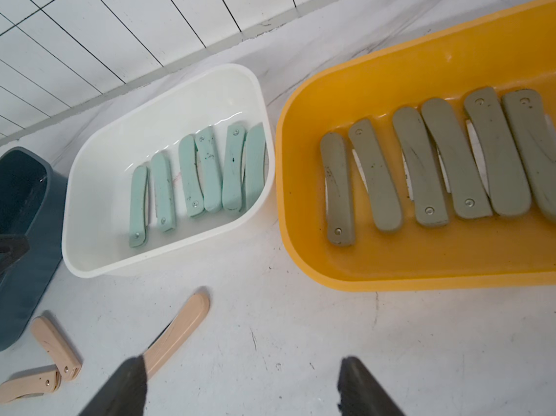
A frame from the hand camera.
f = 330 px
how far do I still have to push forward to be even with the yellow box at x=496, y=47 7.7 inches
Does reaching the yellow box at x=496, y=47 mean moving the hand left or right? right
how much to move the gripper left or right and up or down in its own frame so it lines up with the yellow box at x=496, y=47 right 7.2 inches; up 2.6 inches
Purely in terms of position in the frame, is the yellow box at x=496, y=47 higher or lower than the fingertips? higher
